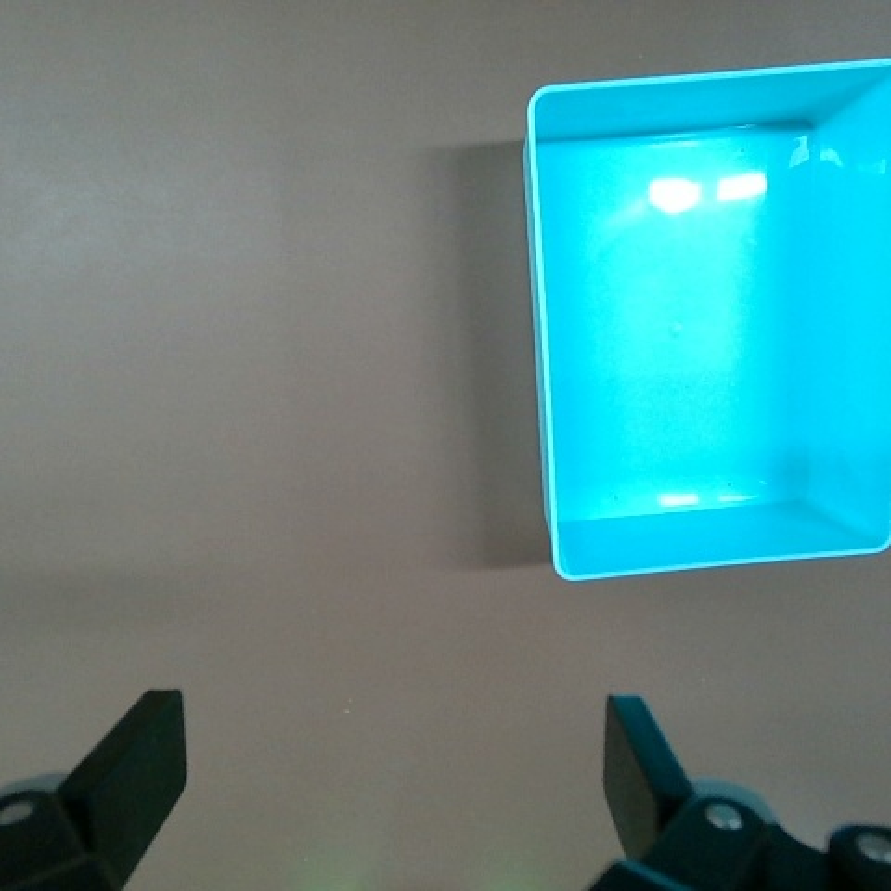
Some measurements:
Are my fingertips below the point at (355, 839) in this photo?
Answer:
No
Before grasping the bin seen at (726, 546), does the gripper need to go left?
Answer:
No
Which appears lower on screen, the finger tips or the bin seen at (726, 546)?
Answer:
The finger tips
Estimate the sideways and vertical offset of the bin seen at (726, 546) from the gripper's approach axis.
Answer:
22.0 centimeters right, then 5.6 centimeters down
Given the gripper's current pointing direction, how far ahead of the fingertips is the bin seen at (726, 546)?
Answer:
36.3 centimeters
